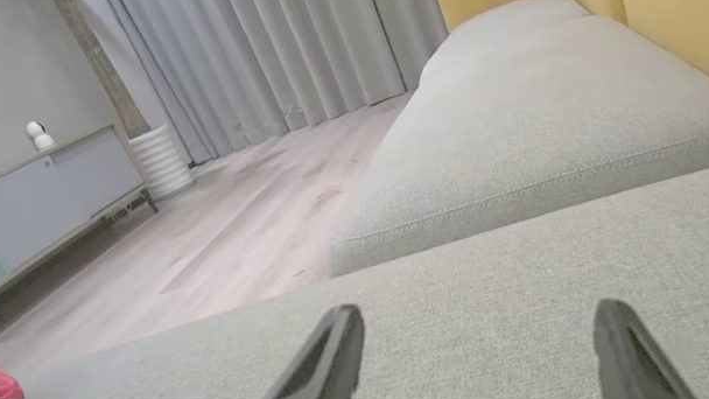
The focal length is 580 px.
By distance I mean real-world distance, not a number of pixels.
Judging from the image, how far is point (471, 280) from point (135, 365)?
Roughly 0.30 meters.
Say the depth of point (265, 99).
About 4.26 meters.
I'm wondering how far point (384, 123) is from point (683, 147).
The distance is about 2.70 meters.
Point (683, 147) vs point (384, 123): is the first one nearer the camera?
Yep
